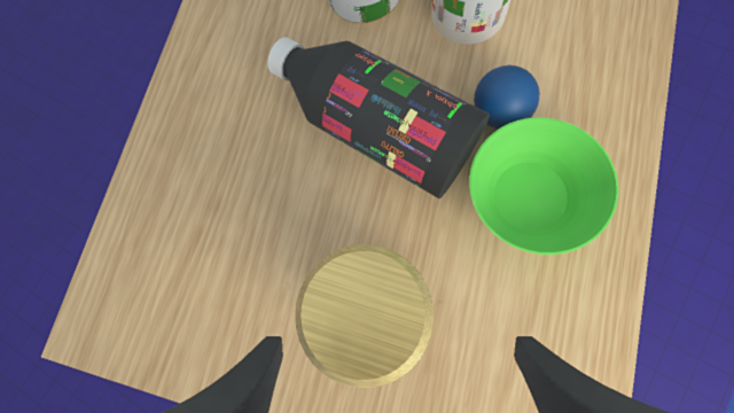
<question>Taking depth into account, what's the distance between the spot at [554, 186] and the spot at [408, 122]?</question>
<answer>12.4 cm</answer>
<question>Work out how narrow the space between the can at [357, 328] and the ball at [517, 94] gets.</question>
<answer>12.7 cm</answer>
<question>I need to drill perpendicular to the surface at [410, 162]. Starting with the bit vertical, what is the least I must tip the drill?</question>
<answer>57°</answer>
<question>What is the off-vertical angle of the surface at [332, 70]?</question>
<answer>84°</answer>
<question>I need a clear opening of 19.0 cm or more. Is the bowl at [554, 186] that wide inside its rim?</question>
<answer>nope</answer>
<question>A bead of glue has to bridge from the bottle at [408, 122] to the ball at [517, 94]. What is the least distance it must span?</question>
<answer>0.4 cm</answer>
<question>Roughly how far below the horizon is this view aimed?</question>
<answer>75°</answer>
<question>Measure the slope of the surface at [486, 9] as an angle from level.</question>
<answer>90°</answer>
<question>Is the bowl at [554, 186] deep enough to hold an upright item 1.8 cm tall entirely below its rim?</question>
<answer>yep</answer>
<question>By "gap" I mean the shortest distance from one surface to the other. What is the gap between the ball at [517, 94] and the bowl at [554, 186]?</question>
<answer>0.7 cm</answer>
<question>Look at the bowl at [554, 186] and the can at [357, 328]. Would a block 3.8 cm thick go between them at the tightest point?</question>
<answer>yep</answer>
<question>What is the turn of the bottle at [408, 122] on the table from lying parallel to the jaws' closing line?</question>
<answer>34°</answer>
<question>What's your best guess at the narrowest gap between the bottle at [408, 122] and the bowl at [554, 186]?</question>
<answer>0.6 cm</answer>
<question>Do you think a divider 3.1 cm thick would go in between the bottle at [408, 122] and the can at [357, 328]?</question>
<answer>yep</answer>
